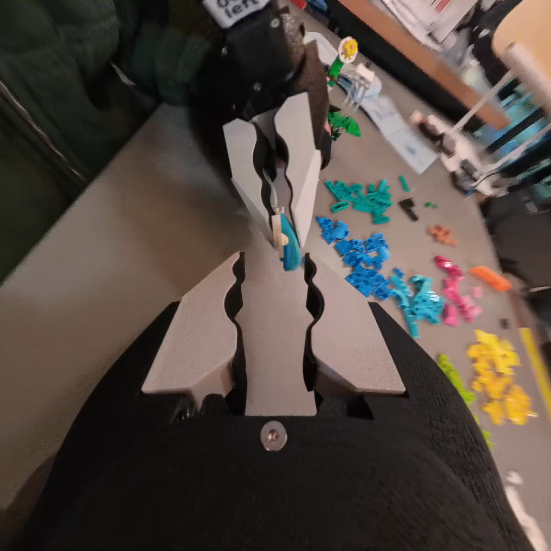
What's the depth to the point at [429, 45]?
23.3 inches
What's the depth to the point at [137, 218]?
7.3 inches
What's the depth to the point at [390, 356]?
2.8 inches
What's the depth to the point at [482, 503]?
1.7 inches
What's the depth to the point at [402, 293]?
10.5 inches
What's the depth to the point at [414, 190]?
16.0 inches
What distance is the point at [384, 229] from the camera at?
12.6 inches
